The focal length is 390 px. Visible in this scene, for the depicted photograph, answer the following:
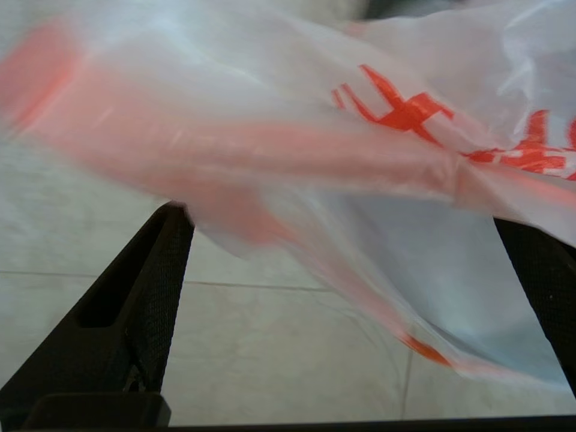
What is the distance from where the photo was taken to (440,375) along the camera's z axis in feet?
1.540

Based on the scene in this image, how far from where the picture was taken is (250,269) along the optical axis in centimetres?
45.5

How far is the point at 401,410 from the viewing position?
0.483 m

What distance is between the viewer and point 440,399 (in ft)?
1.560

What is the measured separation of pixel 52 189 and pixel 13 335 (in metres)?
0.197

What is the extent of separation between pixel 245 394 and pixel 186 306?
0.136 meters

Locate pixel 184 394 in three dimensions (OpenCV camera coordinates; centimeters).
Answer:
(-13.0, 22.5, 49.7)

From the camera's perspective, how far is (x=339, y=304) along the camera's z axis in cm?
45.8

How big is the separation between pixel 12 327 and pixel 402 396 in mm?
486

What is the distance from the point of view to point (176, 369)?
492 millimetres

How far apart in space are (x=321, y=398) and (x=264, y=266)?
18.6 cm

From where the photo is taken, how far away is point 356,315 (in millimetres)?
459

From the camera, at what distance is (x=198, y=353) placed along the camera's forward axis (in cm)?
48.4

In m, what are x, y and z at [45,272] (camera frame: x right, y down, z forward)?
(-0.283, 0.067, 0.474)

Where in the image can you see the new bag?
[407,149]
